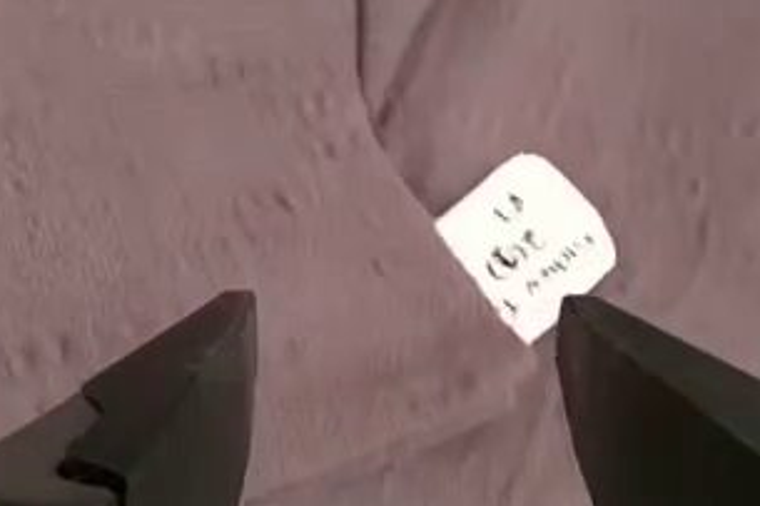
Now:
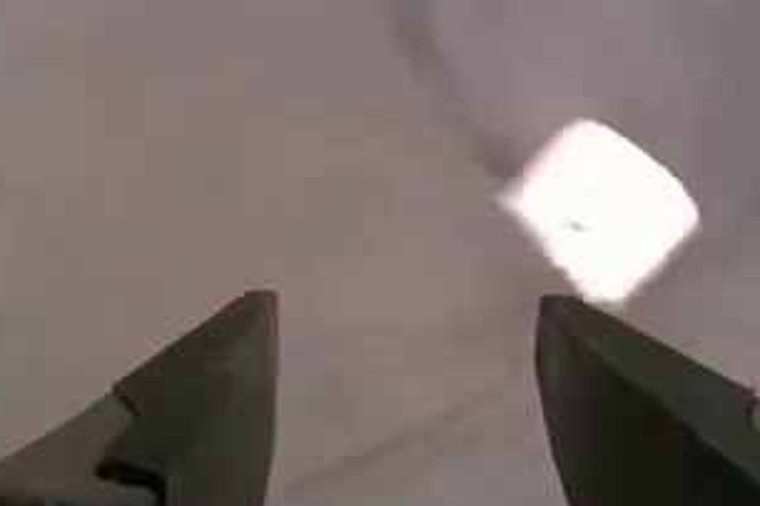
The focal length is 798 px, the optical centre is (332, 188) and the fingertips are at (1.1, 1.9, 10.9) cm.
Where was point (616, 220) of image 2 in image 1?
[550, 260]
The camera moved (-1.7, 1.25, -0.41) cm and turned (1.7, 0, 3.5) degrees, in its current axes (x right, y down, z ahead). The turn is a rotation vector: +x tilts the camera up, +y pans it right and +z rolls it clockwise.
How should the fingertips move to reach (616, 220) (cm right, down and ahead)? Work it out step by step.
Same point in image 1: (550, 260)
Lens distortion: small
Corrected for the turn = (550, 260) rotated by (-1.7, 0, -3.5) degrees = (555, 270)
Shift in x = 555 − 616 = -61 px
Pixels from centre = 555 − 332 = 223 px
Depth = (focal length × move right − pixels from centre × move ahead) / shift = (798 × (-1.7) − 223 × (-0.41)) / (-61) = (-1356.6 − (-91.43)) / (-61) = -1265.17 / (-61) = 20.7 cm
Right of the camera = (x − centre x) × depth / focal length = (616 − 332) × 20.7 / 798 = 7.4 cm
Down from the camera = (y − centre y) × depth / focal length = (220 − 188) × 20.7 / 798 = 0.8 cm
Offset = (right, down, depth) − fingertips = (7.4, 0.8, 20.7) − (1.1, 1.9, 10.9) = (6.3, -1.1, 9.8) cm
Would the fingertips close on that exact spot? no
